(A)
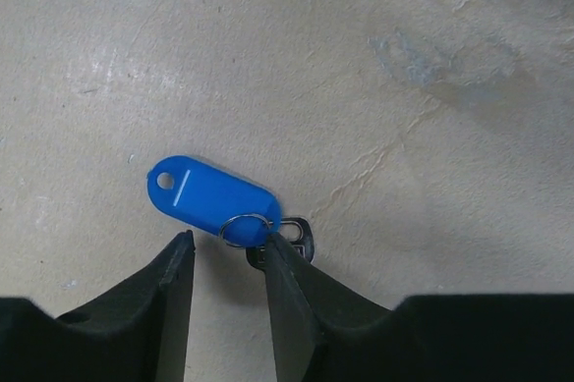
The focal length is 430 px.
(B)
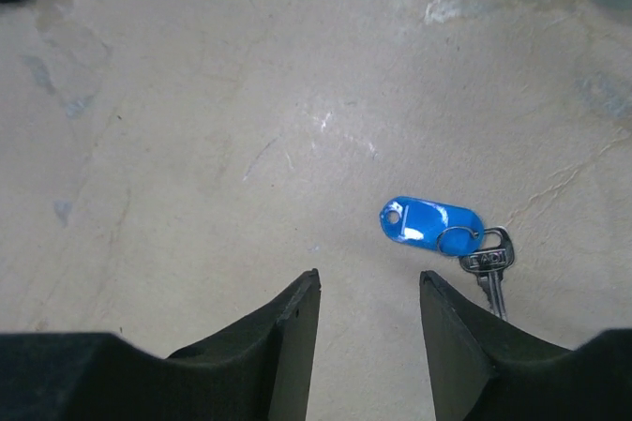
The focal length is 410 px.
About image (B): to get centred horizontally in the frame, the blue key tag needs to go left.
